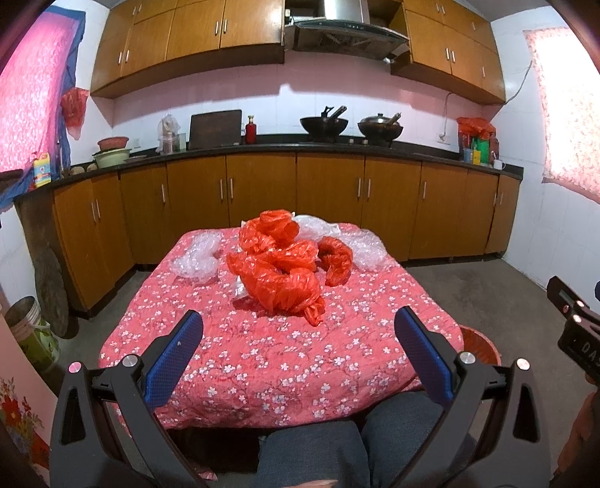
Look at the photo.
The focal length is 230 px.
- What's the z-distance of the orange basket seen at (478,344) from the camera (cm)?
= 50.2
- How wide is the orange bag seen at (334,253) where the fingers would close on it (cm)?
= 6.1
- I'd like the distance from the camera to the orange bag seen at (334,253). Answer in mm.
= 429
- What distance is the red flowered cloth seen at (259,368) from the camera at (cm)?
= 23.7
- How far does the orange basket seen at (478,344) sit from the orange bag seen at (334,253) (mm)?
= 573
